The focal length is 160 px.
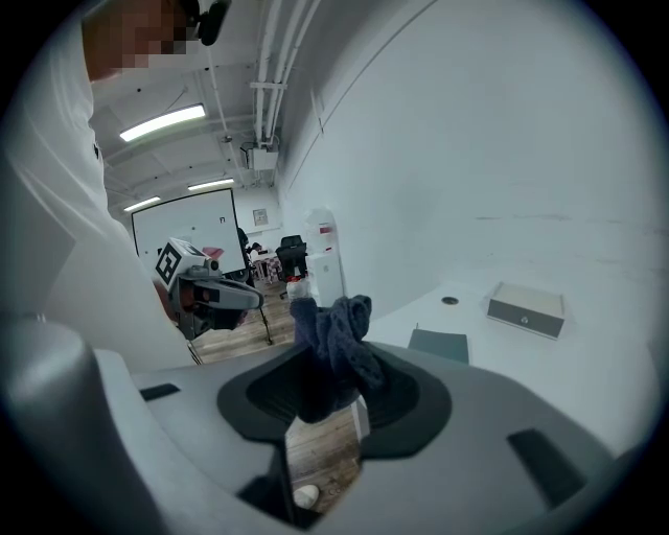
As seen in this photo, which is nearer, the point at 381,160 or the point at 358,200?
the point at 381,160

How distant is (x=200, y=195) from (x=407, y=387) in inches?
78.75

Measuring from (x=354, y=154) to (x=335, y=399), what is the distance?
1.370 metres

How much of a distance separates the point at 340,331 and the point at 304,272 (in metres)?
2.292

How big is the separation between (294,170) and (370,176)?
1.942 meters

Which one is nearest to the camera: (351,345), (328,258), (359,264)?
(351,345)

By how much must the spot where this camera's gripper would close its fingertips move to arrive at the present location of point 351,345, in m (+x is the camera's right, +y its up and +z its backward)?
(0.017, 0.003, 0.014)

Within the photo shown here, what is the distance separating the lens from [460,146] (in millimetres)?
456

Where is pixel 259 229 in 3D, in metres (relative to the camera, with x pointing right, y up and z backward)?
(-2.141, 1.027, -4.139)

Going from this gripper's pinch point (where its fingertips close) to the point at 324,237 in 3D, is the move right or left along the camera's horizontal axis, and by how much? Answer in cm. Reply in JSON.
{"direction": "left", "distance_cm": 10.5}

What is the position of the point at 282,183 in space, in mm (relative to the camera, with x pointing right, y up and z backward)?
(-1175, 1836, -3179)

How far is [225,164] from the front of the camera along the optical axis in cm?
305.4

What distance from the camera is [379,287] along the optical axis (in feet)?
3.801

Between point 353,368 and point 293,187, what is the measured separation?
2.987 meters

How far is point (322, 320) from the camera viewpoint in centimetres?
9.8

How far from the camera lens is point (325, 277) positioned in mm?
1622

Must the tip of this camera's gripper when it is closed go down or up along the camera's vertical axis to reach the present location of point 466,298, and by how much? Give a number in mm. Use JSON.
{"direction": "down", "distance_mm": 82}

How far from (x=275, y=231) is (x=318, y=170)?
3019 millimetres

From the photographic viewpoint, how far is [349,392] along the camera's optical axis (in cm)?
9.7

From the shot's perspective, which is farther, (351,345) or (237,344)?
(237,344)

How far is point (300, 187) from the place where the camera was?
7.459 feet

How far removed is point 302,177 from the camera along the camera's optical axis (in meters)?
2.105

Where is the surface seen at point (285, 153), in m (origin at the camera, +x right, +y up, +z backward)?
(-0.980, 2.227, -2.647)

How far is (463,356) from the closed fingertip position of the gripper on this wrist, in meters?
0.387

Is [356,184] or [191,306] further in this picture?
[356,184]

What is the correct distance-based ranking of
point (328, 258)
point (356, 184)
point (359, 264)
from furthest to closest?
point (328, 258) → point (359, 264) → point (356, 184)

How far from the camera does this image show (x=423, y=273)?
31.41 inches
